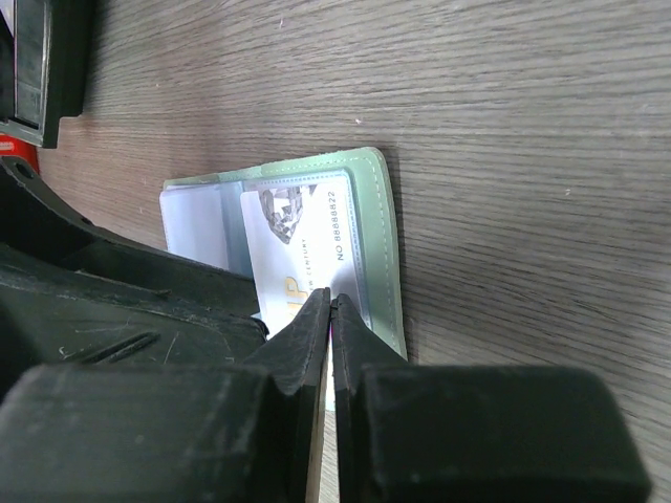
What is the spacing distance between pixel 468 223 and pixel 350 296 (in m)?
0.049

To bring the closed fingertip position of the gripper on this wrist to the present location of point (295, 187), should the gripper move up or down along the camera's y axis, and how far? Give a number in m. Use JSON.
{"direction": "up", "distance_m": 0.042}

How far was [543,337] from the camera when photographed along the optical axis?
0.364ft

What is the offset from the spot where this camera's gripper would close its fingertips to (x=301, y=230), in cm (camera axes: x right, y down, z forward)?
(-1.1, -2.6, 0.5)

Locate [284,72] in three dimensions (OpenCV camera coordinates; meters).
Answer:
(-0.020, -0.069, 0.158)

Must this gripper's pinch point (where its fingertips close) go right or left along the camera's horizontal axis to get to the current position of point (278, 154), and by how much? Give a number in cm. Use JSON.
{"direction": "left", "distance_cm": 2.1}

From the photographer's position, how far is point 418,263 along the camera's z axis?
0.438 ft

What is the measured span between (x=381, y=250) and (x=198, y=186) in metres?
0.112

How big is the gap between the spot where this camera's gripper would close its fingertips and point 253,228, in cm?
4.6

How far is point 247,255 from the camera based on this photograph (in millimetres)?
184

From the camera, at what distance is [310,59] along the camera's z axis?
14.8 centimetres

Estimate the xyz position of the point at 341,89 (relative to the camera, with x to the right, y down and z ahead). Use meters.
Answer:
(0.001, -0.056, 0.141)

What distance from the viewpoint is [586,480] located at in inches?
1.14

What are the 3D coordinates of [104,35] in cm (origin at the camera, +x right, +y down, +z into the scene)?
(-14.9, -13.8, 26.0)

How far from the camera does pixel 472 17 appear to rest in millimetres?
108

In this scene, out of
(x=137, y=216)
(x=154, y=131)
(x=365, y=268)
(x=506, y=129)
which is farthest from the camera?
(x=137, y=216)

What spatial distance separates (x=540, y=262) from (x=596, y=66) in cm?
4.8

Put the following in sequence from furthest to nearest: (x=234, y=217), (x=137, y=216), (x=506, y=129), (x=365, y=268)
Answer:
(x=137, y=216) → (x=234, y=217) → (x=365, y=268) → (x=506, y=129)

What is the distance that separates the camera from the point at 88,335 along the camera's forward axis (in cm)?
12.1

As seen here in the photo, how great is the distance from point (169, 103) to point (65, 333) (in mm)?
146

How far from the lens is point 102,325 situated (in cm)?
12.2

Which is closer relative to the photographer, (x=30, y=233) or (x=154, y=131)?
(x=30, y=233)

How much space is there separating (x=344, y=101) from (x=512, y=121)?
5.8 centimetres

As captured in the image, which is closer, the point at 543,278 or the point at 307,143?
the point at 543,278

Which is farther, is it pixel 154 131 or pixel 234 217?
pixel 154 131

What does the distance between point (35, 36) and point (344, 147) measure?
0.221 meters

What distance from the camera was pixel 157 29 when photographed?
0.707ft
